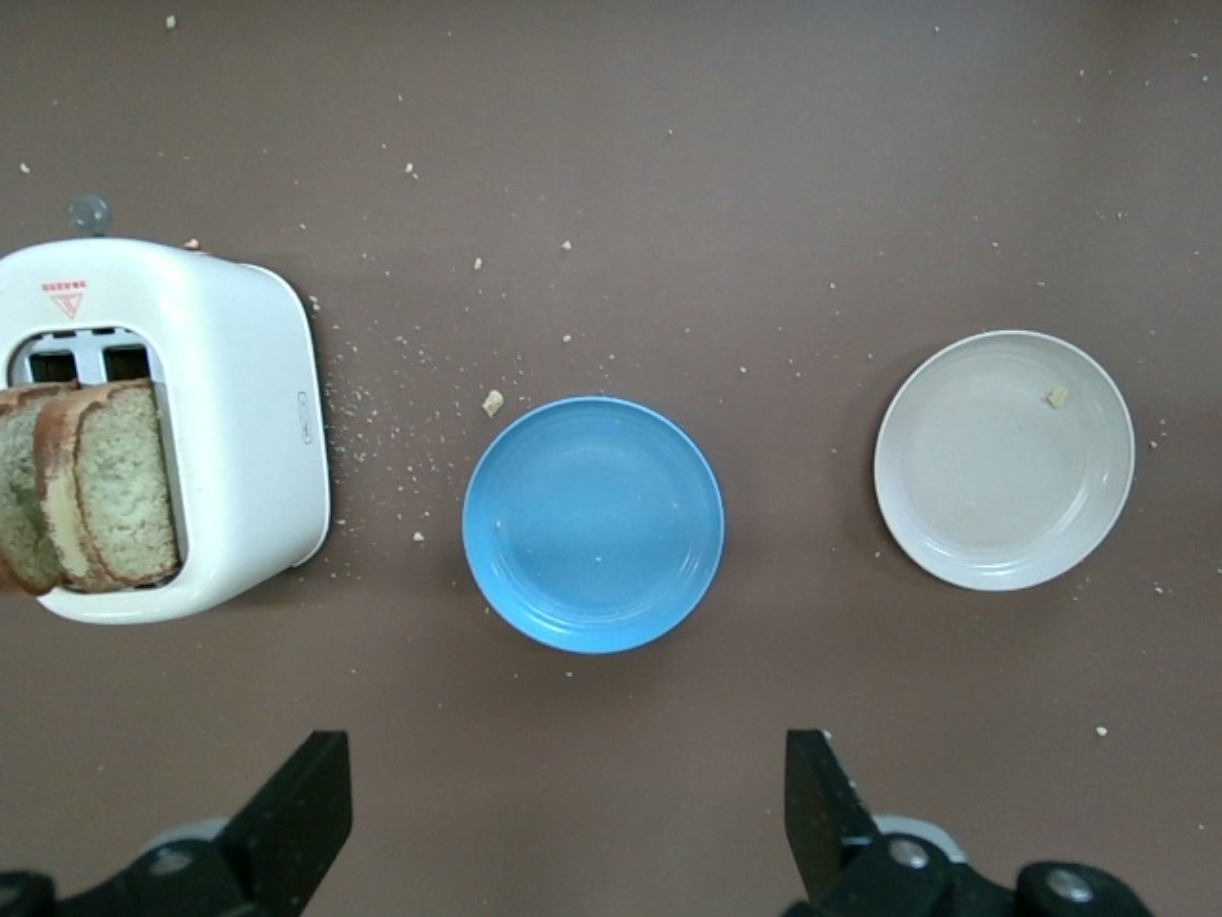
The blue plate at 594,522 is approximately 199 millimetres in width.
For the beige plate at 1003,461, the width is 200 millimetres.
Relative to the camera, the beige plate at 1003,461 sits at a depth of 571 millimetres.
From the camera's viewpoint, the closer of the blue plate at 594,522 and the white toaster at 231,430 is the white toaster.
